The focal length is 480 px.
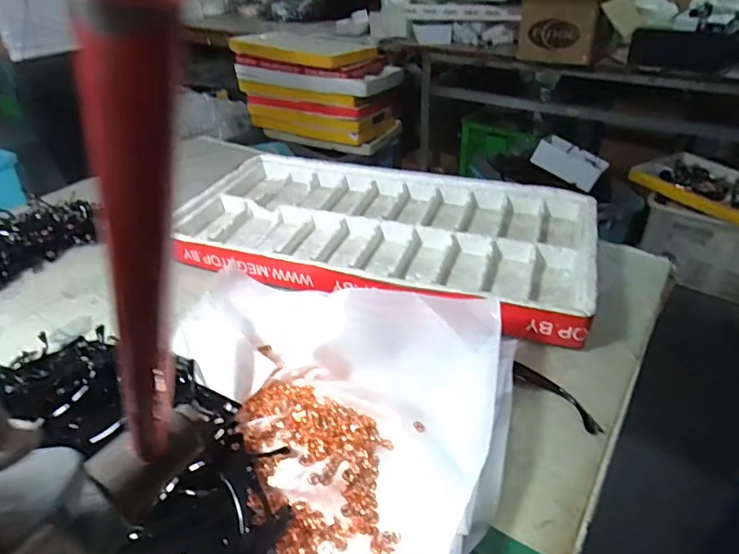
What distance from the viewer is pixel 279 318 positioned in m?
0.679

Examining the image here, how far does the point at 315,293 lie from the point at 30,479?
0.553 meters

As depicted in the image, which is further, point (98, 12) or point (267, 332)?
point (98, 12)

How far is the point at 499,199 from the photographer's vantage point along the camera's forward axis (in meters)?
0.921

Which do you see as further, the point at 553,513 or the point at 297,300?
the point at 297,300

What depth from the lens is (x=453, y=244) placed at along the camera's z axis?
2.593ft

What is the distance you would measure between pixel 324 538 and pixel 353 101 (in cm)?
234.9

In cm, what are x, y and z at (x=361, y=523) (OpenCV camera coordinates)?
(-0.8, 23.5, 45.7)

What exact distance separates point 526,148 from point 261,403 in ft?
7.652

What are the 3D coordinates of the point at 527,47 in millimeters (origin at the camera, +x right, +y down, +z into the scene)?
(678, -987, 2052)

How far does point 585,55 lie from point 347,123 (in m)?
1.191

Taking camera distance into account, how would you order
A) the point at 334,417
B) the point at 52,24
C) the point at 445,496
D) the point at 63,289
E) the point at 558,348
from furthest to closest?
the point at 52,24, the point at 63,289, the point at 558,348, the point at 334,417, the point at 445,496

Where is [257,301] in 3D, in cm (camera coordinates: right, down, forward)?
(-16.6, 3.6, 70.7)

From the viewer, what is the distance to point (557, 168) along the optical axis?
2.230 metres

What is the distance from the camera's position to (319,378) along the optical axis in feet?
1.841

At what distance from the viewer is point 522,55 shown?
2.090 m

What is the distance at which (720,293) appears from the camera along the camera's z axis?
2268 millimetres

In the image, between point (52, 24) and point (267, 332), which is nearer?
point (267, 332)

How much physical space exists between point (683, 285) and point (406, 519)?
2453 millimetres

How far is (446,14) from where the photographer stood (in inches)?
96.42

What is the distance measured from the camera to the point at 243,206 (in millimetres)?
954

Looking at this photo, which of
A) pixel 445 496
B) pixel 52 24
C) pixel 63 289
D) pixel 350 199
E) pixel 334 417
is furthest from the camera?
pixel 52 24

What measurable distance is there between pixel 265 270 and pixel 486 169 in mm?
1942
